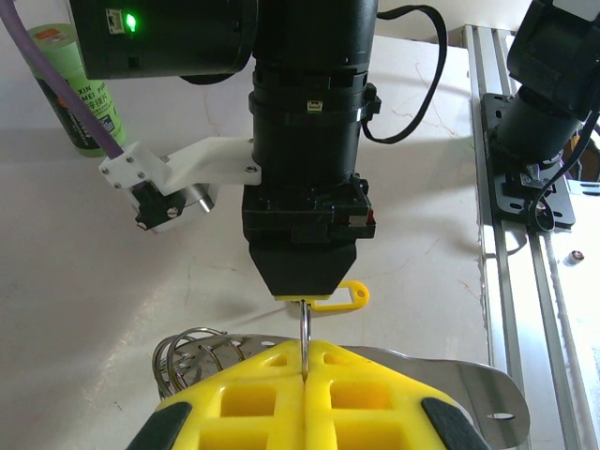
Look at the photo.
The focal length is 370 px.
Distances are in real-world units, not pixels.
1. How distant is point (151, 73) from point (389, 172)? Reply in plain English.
About 27.3 cm.
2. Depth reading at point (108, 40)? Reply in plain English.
11.5 cm or so.
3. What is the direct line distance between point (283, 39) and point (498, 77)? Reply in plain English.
About 45.4 cm apart.
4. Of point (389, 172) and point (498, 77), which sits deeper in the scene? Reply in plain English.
Point (498, 77) sits farther back.
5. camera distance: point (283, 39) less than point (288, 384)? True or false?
False
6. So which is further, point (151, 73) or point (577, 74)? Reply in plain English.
That would be point (577, 74).
